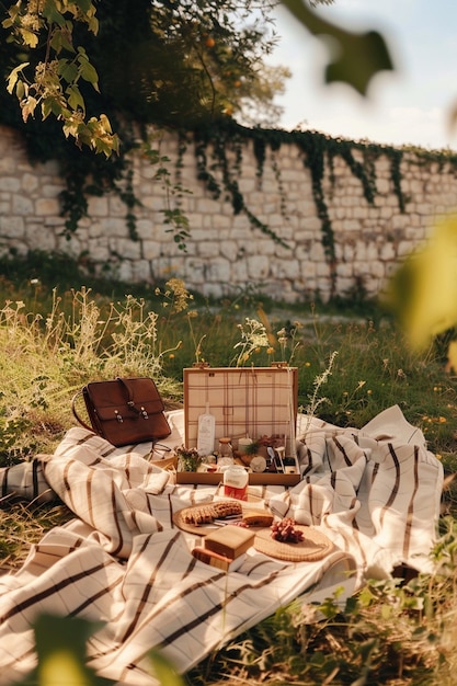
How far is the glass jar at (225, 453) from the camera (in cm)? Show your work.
Edges: (225, 437), (225, 465)
Real size ≈ 14.9 cm
Apparent size = 465 - 437 = 28 px
Focal length ≈ 720 px
Distance from the camera = focal length · real size / apparent size = 720 · 14.9 / 28 = 383.1 cm
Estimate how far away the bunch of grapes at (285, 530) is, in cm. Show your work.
Edges: (271, 531), (303, 531)
Real size ≈ 12.8 cm
Apparent size = 303 - 271 = 32 px
Distance from the camera = focal length · real size / apparent size = 720 · 12.8 / 32 = 288.0 cm
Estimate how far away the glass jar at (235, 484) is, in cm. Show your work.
Edges: (235, 464), (235, 499)
Real size ≈ 15.8 cm
Apparent size = 499 - 464 = 35 px
Distance from the camera = focal length · real size / apparent size = 720 · 15.8 / 35 = 325.0 cm
